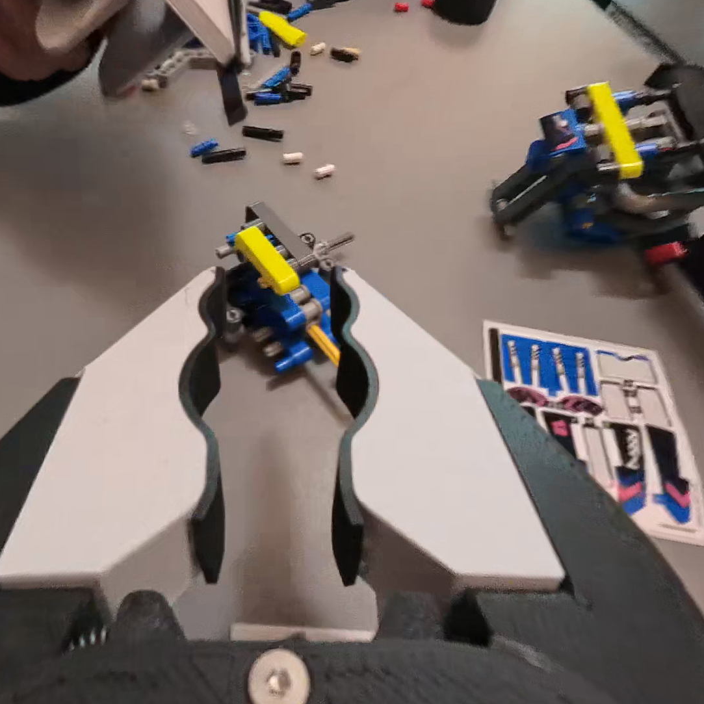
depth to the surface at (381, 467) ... 3.1 inches.
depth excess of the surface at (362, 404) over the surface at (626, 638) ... 1.6 inches.
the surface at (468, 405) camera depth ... 3.6 inches.
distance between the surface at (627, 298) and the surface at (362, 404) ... 8.6 inches.
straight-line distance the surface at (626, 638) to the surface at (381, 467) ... 1.3 inches.
